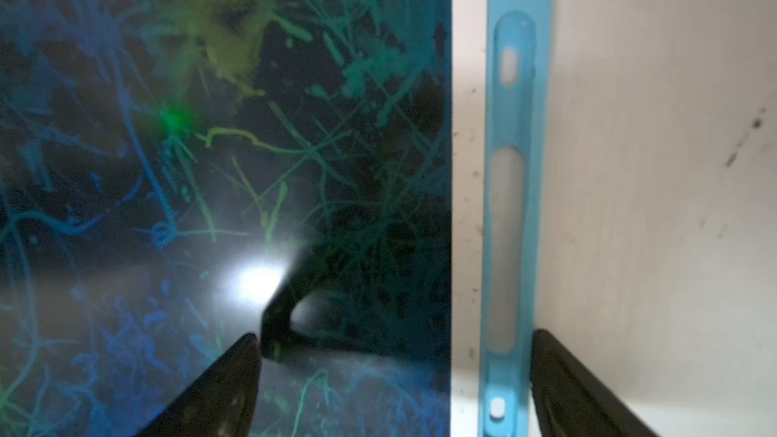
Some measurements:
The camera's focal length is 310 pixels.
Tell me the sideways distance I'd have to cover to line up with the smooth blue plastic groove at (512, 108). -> Right by 3 cm.
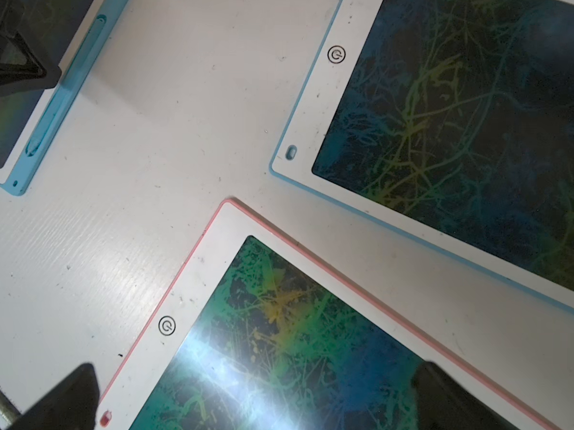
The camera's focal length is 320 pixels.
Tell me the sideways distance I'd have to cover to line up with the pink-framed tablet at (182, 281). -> Left by 5 cm.
